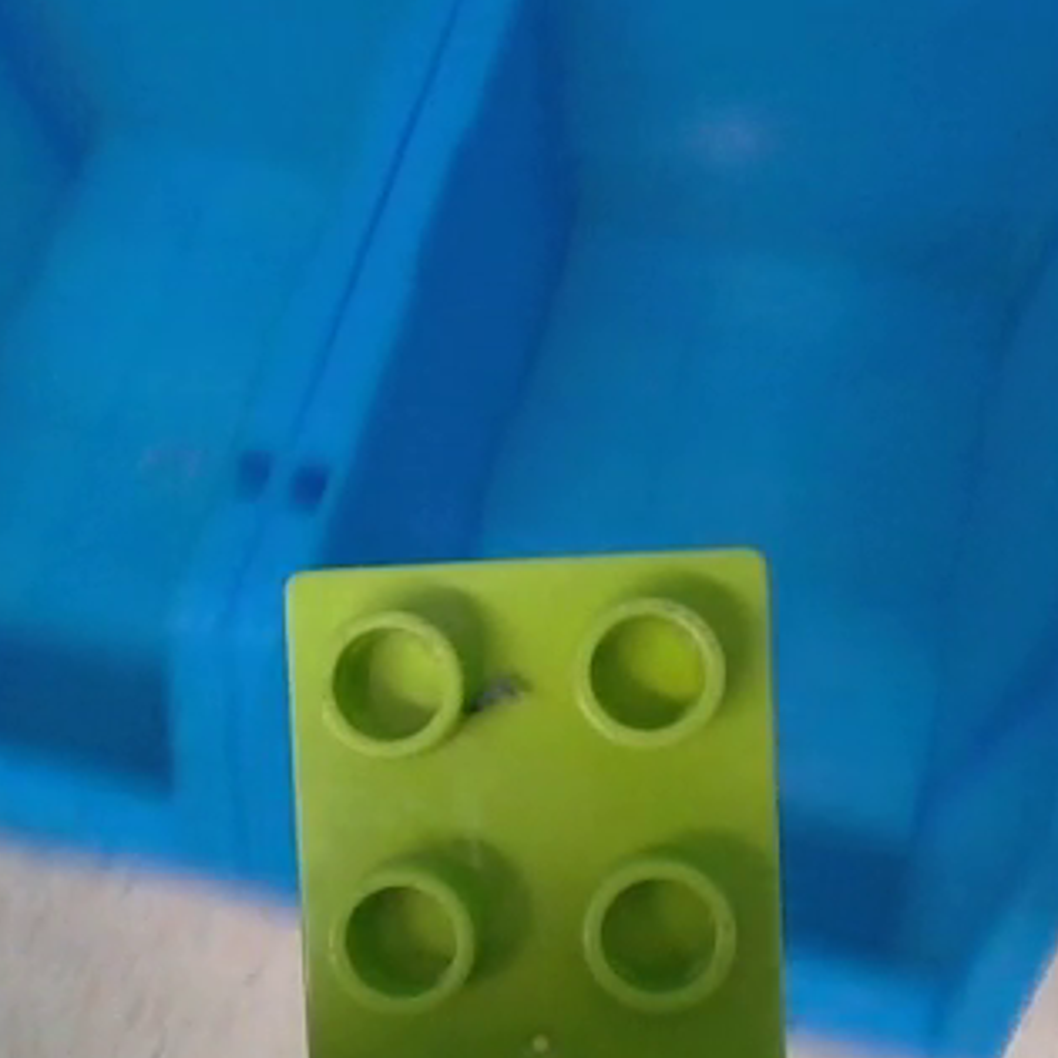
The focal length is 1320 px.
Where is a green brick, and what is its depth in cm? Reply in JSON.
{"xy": [532, 740], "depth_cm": 8.3}
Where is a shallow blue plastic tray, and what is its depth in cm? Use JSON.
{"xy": [115, 256], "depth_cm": 38.7}
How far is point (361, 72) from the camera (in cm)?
36.0
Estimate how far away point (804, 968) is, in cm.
26.0
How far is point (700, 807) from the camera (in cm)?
8.3
